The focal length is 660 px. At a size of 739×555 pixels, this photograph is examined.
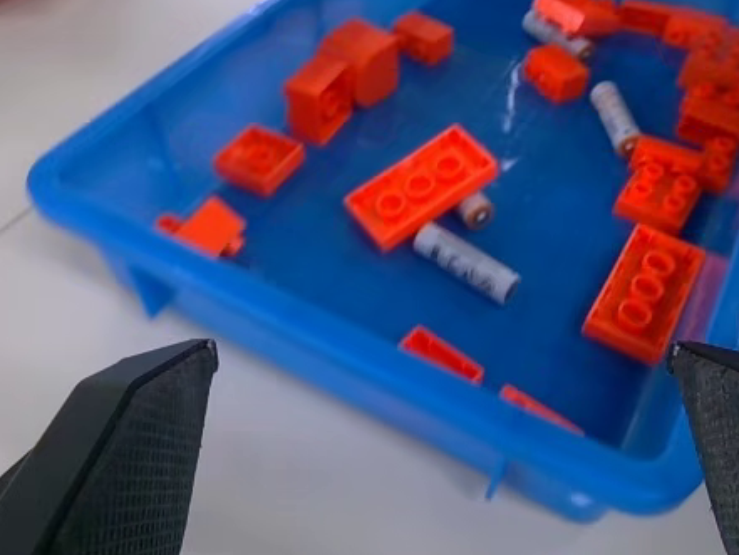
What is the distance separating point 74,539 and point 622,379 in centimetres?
21.1

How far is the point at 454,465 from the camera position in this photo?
0.217 metres

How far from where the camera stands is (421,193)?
0.273 meters

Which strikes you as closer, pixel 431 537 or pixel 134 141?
pixel 431 537

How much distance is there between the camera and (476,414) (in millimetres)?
168

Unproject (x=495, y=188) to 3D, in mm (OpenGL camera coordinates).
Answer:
(57, 40, -300)

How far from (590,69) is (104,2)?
0.980 ft

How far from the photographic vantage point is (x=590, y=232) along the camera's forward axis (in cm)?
28.2

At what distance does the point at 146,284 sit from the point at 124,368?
158 mm

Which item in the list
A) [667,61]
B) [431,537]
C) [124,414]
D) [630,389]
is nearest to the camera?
[124,414]

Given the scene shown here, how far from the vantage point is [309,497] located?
209 millimetres

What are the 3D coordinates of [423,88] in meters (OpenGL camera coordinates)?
(0.028, 0.099, -0.348)

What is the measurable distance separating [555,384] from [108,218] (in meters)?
0.163

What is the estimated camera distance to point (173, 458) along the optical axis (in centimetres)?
8.3

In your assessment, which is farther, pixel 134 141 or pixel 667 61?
pixel 667 61

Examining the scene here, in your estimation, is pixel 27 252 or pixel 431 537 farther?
pixel 27 252

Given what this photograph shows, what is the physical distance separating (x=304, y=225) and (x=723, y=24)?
0.271 m

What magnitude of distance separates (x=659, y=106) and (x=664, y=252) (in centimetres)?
11.4

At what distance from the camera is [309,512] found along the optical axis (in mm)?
206

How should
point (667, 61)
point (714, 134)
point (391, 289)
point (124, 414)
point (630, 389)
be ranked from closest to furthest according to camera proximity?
1. point (124, 414)
2. point (630, 389)
3. point (391, 289)
4. point (714, 134)
5. point (667, 61)

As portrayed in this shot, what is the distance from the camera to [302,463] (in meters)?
0.217

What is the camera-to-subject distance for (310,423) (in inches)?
8.91

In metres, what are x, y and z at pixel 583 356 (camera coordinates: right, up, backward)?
(0.080, -0.030, -0.241)
